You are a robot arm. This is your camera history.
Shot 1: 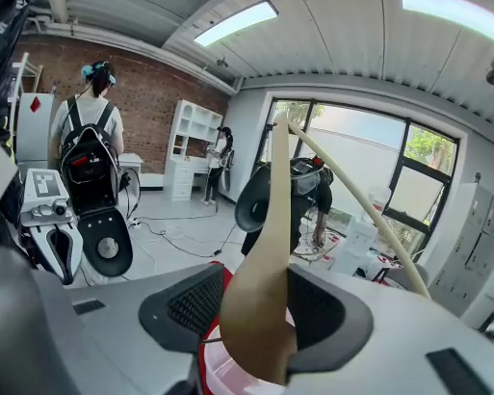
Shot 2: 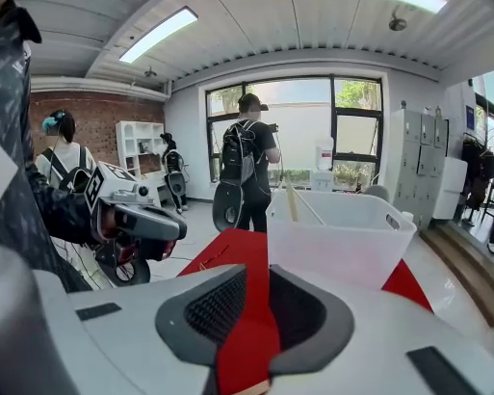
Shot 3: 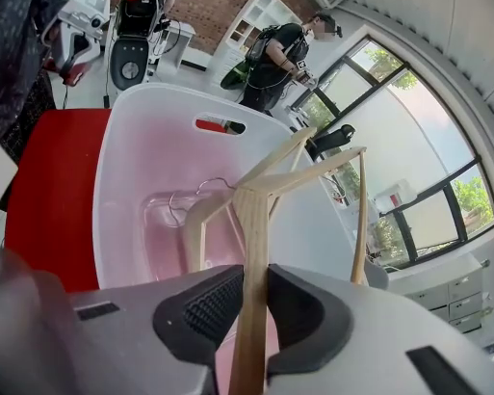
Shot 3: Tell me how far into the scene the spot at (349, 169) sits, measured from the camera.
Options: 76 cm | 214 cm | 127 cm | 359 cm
214 cm

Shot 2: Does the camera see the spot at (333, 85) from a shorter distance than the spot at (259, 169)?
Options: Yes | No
No

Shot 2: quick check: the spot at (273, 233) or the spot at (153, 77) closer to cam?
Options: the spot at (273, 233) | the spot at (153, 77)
the spot at (273, 233)

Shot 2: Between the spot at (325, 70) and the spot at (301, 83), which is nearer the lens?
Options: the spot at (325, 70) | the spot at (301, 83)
the spot at (325, 70)

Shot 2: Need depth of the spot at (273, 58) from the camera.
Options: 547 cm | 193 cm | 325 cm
193 cm

